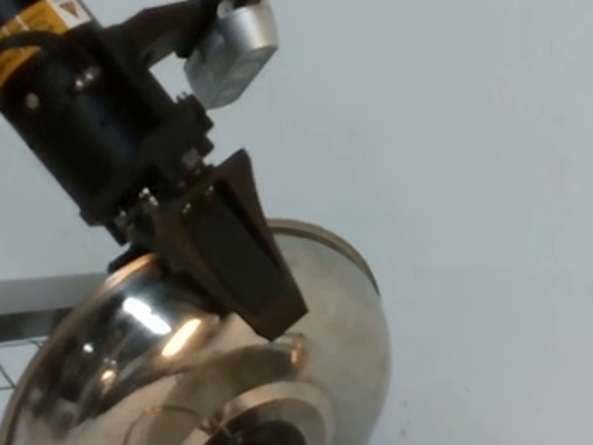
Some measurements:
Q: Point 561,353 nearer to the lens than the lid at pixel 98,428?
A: No.
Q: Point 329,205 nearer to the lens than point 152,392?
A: No.
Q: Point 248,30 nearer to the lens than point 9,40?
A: No.
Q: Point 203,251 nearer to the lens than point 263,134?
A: Yes.
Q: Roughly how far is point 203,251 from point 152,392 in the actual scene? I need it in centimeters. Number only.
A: 7.9
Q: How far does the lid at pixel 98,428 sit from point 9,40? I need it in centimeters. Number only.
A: 16.0
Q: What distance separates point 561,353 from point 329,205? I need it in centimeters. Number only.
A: 22.6
